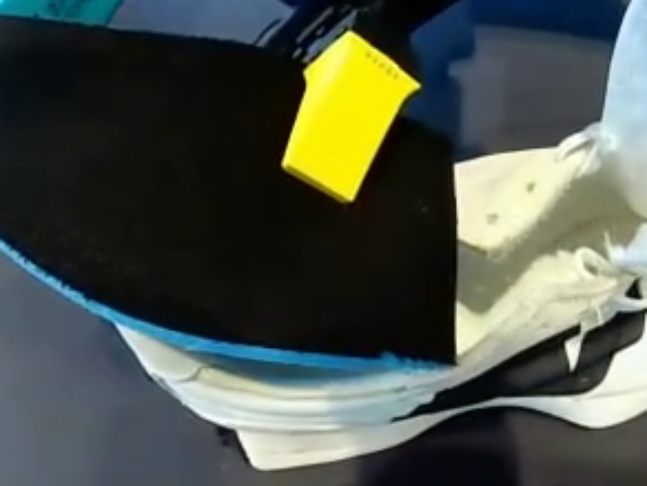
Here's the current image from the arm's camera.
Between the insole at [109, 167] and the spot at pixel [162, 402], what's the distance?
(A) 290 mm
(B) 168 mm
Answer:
(B) 168 mm
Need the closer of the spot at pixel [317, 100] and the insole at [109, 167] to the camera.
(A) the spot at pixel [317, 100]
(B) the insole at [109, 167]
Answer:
(B) the insole at [109, 167]
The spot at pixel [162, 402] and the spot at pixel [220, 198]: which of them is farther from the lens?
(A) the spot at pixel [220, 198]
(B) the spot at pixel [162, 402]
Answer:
(B) the spot at pixel [162, 402]
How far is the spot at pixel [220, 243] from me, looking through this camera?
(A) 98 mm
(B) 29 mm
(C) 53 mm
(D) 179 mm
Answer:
(A) 98 mm
